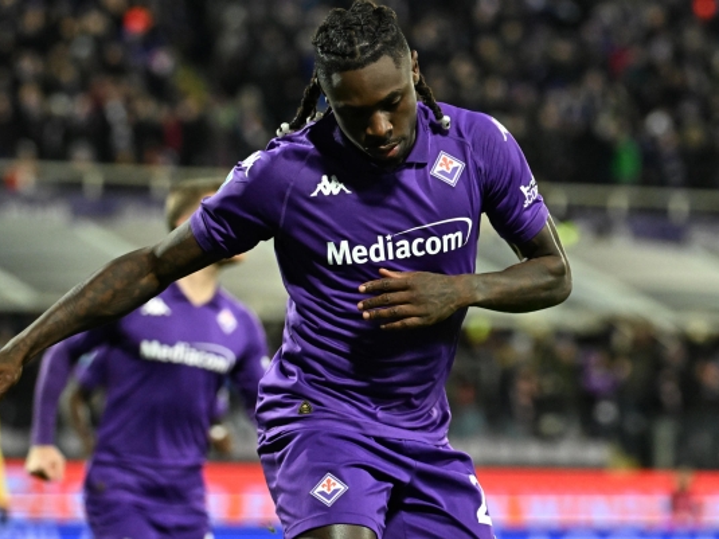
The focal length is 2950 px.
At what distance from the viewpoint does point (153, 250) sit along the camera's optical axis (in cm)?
855

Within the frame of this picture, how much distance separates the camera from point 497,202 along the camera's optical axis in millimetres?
8486

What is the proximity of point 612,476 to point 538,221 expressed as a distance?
26.0 m

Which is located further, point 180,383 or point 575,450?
point 575,450

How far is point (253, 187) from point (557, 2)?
45.1 metres

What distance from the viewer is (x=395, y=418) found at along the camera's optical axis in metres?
8.35

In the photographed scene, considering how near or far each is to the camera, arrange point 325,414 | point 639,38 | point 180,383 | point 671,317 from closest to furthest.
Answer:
point 325,414 < point 180,383 < point 671,317 < point 639,38

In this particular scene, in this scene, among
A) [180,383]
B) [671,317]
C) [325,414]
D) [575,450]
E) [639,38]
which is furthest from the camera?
[639,38]

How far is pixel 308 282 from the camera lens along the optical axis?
853 cm

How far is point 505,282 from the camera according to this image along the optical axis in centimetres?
824

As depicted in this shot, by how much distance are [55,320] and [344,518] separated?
1.08m

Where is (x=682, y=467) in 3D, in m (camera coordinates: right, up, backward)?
(3.97, -2.43, -36.39)

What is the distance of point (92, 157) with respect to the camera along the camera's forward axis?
124 ft

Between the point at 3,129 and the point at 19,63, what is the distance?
1694mm

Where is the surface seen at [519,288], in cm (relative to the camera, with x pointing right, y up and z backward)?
(45, -5, -831)

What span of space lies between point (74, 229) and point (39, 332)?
94.4ft

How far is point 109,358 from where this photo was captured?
12.6 metres

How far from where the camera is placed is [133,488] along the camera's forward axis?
12.1 metres

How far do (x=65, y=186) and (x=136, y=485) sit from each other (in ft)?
81.5

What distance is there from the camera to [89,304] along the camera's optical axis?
27.6ft

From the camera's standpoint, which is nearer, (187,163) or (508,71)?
(187,163)

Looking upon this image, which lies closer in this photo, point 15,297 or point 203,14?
point 15,297

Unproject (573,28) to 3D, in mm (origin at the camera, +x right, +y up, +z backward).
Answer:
(3834, 4316, -52982)
